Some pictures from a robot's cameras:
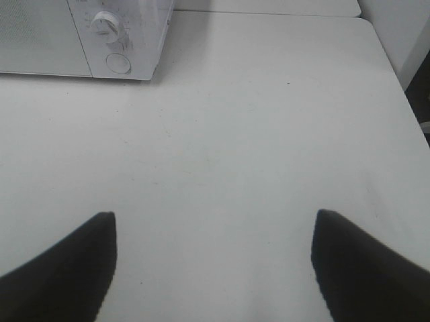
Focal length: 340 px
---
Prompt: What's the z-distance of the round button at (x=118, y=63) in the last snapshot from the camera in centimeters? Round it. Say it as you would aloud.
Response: Fifty centimetres

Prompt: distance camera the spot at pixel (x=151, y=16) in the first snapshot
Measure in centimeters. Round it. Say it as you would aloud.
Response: Forty-nine centimetres

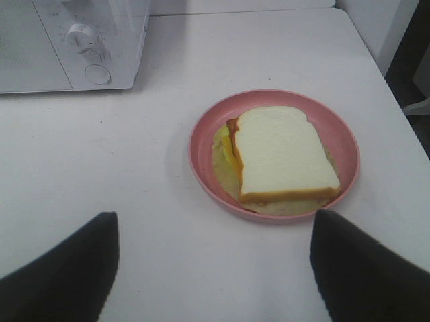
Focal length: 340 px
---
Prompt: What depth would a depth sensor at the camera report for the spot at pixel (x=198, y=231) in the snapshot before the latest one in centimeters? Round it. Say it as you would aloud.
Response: Thirty-eight centimetres

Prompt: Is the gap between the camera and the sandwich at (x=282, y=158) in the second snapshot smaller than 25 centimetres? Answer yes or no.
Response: No

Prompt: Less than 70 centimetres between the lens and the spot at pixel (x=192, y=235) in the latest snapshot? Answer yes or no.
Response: Yes

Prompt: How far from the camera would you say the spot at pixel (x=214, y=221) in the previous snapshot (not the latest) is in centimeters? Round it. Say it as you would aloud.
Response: Thirty-nine centimetres

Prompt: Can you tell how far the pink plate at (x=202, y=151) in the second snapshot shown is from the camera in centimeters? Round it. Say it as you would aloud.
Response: Forty-four centimetres

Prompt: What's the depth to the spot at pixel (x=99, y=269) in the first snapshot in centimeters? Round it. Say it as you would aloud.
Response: Ten centimetres

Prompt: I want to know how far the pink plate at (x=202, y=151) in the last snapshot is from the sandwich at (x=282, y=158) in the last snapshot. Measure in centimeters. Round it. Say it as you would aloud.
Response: Eleven centimetres

